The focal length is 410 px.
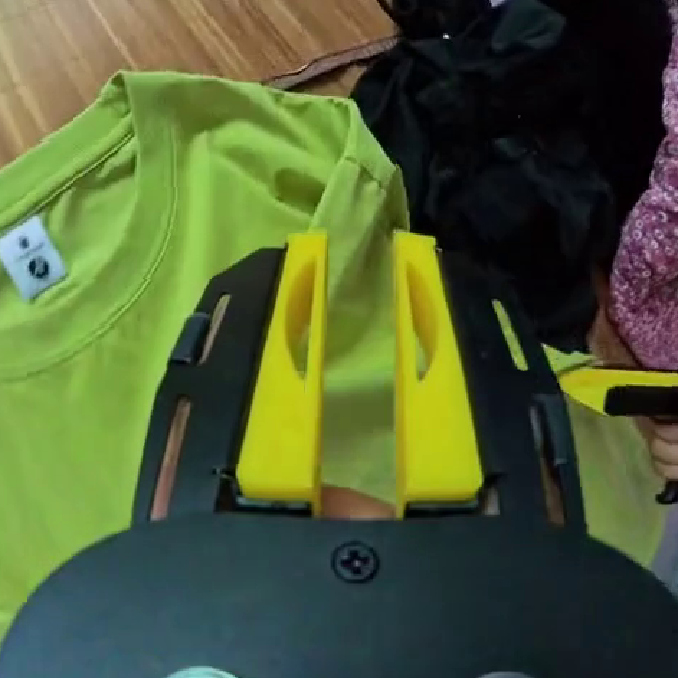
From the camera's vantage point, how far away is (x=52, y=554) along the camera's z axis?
0.183 m

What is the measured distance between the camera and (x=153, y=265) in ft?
0.711

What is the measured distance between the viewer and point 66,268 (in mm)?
192

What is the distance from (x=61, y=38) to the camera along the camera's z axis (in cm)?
19.3

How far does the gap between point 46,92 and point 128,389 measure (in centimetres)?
19.8

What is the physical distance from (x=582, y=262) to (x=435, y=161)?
16.7cm

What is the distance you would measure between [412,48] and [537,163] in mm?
163

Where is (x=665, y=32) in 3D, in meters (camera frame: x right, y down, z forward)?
(0.371, -0.317, 0.269)

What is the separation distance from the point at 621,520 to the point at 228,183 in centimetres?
58.4

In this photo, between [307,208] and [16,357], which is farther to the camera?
[307,208]

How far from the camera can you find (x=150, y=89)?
0.685ft

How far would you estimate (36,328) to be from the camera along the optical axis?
183 mm

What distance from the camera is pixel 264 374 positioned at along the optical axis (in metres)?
0.083

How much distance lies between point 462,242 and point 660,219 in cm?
26.2

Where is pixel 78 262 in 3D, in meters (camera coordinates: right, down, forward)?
(-0.145, -0.035, 0.196)

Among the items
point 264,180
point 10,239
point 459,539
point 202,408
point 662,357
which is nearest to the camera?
point 459,539

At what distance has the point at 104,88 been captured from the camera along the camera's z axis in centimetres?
19.8

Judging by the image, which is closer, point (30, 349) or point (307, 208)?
point (30, 349)

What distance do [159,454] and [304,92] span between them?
12.07 inches

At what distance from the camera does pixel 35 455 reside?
180 mm

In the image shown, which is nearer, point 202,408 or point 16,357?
point 202,408

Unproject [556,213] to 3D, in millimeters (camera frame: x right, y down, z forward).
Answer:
(185, -99, 302)

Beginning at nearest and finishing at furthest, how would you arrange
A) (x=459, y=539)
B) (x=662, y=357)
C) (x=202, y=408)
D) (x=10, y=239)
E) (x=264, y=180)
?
1. (x=459, y=539)
2. (x=202, y=408)
3. (x=10, y=239)
4. (x=264, y=180)
5. (x=662, y=357)
